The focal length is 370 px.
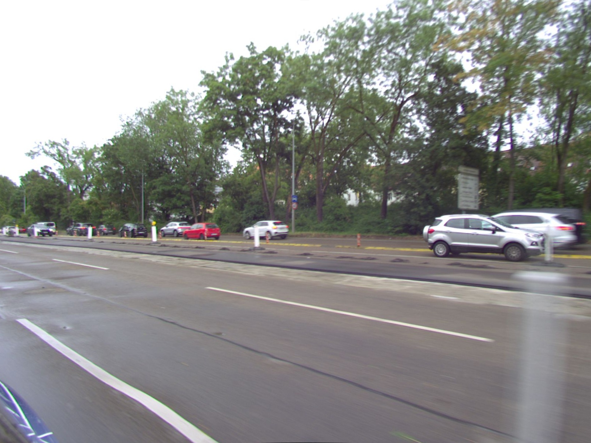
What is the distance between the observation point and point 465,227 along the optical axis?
1320 cm

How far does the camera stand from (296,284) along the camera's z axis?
32.2m

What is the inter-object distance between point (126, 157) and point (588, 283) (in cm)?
4997

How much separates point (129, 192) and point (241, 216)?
2127 cm

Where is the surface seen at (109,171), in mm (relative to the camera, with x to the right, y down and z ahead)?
(-25578, -6657, 51694)

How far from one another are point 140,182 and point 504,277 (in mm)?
52666

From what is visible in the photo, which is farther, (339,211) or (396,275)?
(339,211)

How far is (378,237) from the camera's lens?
26.9 meters

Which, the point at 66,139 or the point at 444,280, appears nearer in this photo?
the point at 444,280

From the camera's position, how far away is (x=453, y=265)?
36.0 ft

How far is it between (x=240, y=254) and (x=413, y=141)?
1377 centimetres

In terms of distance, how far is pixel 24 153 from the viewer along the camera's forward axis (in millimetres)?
67037

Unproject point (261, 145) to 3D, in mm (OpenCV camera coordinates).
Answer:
(-2921, -6377, 32032)

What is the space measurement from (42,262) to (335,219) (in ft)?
70.3

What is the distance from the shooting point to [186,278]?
9.98 metres

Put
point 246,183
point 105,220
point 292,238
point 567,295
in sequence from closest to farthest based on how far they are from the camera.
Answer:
point 567,295
point 292,238
point 246,183
point 105,220

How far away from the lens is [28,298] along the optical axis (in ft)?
25.4

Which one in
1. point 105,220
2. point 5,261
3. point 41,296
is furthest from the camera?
point 105,220

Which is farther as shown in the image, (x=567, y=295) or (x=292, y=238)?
(x=292, y=238)

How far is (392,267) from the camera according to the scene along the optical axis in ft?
36.6

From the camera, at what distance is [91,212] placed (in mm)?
66435

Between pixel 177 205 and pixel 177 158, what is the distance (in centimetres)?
535

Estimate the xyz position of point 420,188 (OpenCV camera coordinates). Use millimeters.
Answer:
(8105, -2053, 23512)
